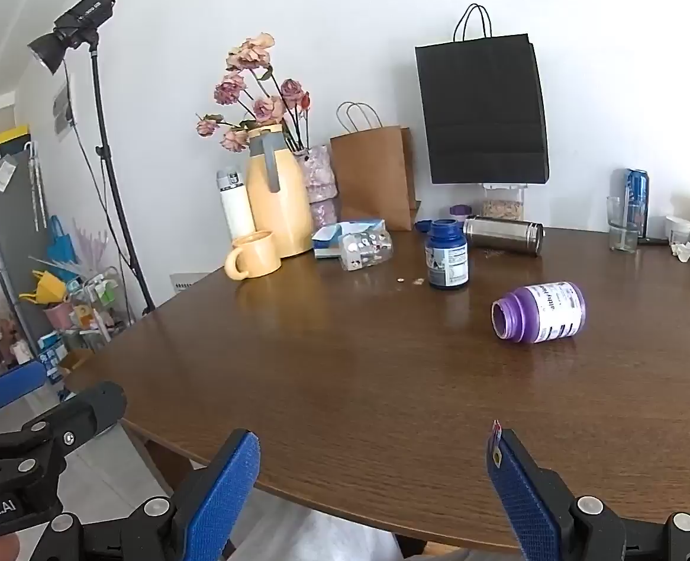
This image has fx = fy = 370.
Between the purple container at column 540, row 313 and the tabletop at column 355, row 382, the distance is 20.6 centimeters.
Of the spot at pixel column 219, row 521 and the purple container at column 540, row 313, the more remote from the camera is the purple container at column 540, row 313.
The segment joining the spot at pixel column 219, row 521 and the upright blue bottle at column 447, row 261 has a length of 48.0 centimeters.
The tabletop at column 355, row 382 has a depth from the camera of 36.2 centimeters.
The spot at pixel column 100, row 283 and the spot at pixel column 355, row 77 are 162.9 centimeters apart.
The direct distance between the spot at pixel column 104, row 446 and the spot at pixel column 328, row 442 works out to 171.2 centimeters.
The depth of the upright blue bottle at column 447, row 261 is 50.8 centimeters.
